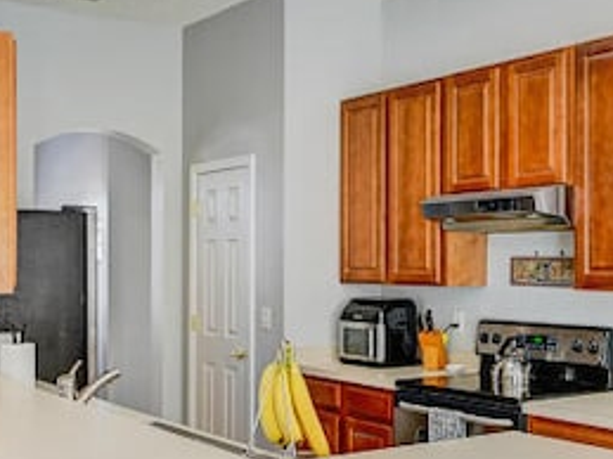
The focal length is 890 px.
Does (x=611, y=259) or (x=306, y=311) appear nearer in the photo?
(x=611, y=259)

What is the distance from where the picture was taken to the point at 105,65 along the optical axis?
558 centimetres

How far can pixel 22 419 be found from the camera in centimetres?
210

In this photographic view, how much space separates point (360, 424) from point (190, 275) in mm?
1851

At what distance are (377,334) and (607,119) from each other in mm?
1620

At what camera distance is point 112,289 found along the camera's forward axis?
21.3ft

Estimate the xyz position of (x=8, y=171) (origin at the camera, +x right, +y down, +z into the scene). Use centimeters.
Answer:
(-125, -24, 364)

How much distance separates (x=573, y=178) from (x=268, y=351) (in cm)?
201

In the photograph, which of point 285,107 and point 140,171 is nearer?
point 285,107

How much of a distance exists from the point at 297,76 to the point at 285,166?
51 centimetres

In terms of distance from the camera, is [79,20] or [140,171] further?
[140,171]

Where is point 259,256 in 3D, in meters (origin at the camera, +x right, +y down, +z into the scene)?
(-0.28, 0.16, 5.19)

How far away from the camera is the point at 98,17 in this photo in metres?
5.52

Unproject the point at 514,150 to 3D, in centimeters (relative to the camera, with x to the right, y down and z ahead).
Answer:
(91, -35, 409)

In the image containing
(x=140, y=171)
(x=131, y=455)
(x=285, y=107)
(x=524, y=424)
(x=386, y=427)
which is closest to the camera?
(x=131, y=455)

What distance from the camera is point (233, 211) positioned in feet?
17.8

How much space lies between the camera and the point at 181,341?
580 cm

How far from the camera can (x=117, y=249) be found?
6731 mm

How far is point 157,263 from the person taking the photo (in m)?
5.77

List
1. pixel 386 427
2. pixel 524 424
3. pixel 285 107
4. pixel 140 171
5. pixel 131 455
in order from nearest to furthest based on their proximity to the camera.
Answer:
pixel 131 455
pixel 524 424
pixel 386 427
pixel 285 107
pixel 140 171

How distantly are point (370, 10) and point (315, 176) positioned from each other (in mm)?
1041

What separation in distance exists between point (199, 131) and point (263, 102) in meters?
0.72

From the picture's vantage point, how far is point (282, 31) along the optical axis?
16.4ft
